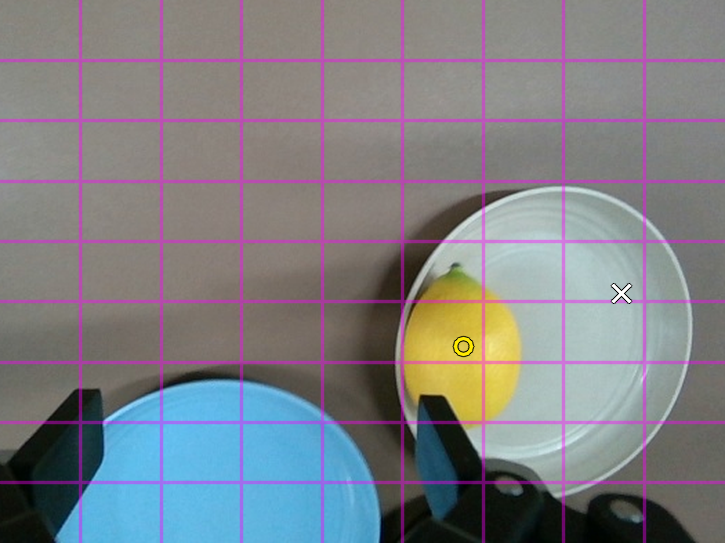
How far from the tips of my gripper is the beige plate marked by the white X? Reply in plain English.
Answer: 11.5 inches in a straight line.
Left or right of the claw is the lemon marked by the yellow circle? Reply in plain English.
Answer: Right!
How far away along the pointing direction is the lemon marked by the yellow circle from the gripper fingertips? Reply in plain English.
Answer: Approximately 4.5 inches.
